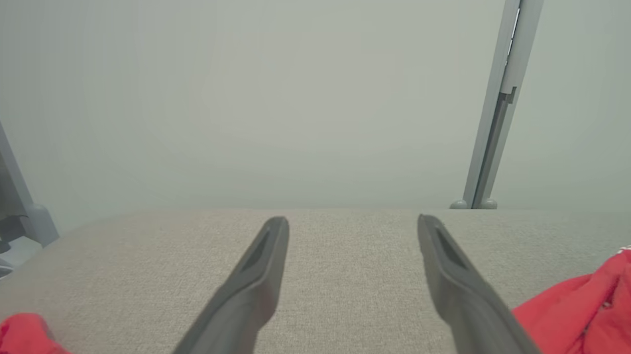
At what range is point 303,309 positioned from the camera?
0.273m

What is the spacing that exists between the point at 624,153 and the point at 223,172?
0.924 metres

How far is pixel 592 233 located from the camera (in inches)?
14.83

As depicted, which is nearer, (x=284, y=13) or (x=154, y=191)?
(x=284, y=13)

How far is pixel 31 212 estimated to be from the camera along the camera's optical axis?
76.4 cm

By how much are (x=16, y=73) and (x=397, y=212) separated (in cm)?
72.6

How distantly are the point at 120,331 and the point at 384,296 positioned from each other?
0.714 ft

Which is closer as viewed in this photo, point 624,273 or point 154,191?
point 624,273

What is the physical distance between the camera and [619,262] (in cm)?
21.6

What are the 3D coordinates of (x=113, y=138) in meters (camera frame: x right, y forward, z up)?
(-0.395, 0.697, 0.074)

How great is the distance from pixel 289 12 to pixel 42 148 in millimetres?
560

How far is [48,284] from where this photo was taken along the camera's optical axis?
0.335 meters

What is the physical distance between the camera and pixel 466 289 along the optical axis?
0.230 feet

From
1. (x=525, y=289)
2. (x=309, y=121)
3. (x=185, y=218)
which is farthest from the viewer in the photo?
(x=309, y=121)

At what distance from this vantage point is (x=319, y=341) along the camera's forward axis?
0.243 meters

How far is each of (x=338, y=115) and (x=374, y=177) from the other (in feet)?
0.518

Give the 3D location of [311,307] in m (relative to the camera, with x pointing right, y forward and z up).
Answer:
(-0.003, 0.275, -0.113)

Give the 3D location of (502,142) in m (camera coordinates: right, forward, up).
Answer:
(0.421, 0.690, 0.079)

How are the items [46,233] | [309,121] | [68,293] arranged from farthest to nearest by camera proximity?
[46,233], [309,121], [68,293]

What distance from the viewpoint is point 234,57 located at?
63.4cm

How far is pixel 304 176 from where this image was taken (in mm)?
721

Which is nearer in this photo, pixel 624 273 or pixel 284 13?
pixel 624 273

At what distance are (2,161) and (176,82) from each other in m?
0.411
